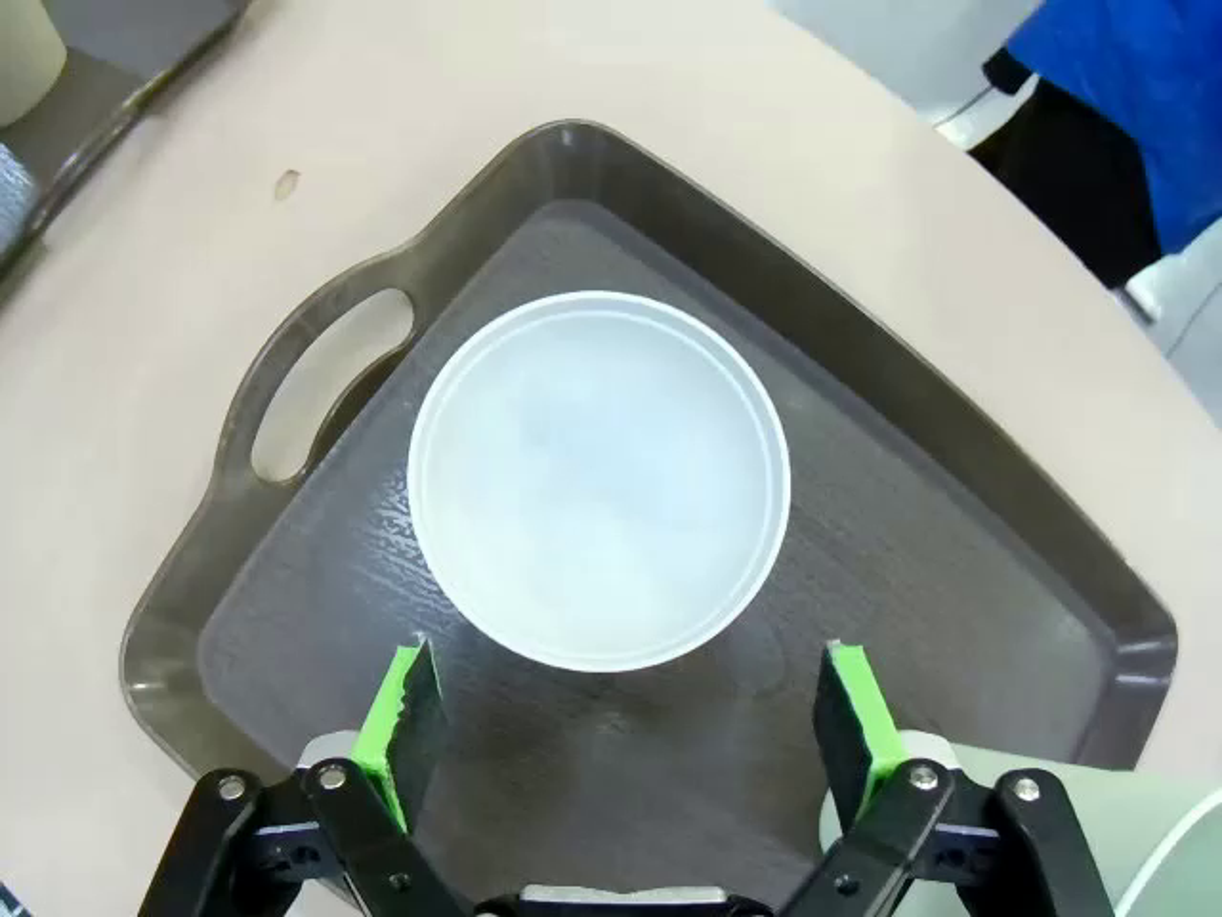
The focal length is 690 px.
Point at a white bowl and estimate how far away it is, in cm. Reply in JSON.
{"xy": [594, 476], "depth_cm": 24.5}
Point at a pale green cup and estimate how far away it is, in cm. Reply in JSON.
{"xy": [1138, 841], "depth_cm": 9.8}
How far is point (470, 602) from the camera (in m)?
0.193
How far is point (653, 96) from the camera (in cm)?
29.0
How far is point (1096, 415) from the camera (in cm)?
29.8
